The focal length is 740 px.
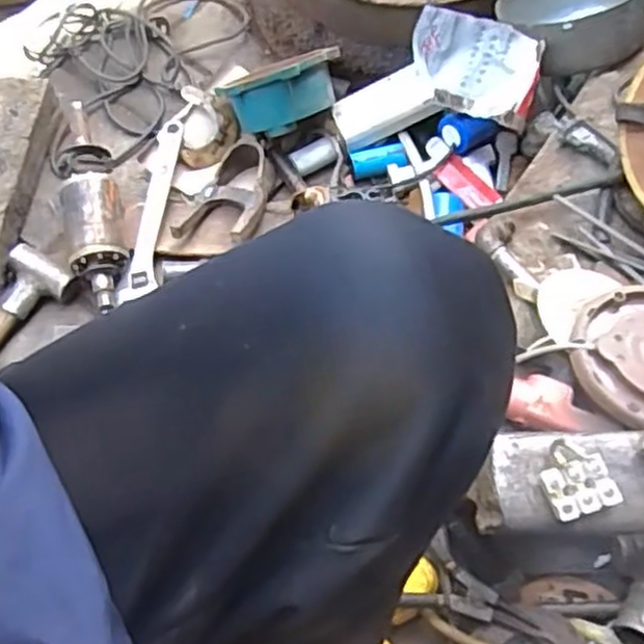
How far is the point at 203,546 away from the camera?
11.23 inches

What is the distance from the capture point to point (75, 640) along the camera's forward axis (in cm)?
27.5

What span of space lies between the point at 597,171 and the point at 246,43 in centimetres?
58.5

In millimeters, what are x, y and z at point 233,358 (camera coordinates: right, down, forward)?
(-34, 12, 270)

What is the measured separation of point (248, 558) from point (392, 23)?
85.8cm

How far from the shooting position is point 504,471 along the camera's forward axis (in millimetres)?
559

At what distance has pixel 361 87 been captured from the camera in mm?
1030

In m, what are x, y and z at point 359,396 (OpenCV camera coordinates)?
(0.011, 0.024, 0.255)

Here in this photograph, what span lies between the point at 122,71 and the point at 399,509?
1.007 metres

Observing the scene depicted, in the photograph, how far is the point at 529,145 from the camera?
96.9 centimetres

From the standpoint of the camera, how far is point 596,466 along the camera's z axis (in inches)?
21.24

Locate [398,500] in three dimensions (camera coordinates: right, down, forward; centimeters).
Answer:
(2.4, 5.9, 26.0)

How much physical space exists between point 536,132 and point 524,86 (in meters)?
0.082

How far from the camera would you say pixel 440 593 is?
0.612 m

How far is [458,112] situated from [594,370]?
16.89 inches

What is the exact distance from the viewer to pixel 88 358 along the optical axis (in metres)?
0.331

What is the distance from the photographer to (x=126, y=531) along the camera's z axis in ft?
0.976

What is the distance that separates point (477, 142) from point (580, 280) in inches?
12.51
